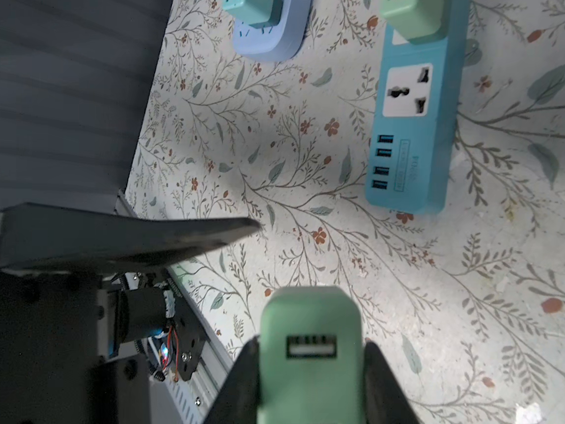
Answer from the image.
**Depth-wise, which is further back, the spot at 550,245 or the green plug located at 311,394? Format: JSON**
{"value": "spot at 550,245"}

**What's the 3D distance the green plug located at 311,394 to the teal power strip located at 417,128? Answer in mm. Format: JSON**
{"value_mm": 179}

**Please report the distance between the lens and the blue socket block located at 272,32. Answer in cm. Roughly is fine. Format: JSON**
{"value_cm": 33}

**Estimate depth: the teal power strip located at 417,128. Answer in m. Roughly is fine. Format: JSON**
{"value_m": 0.21}

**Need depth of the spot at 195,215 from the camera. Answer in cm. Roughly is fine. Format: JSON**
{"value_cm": 48}

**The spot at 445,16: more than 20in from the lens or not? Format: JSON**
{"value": false}

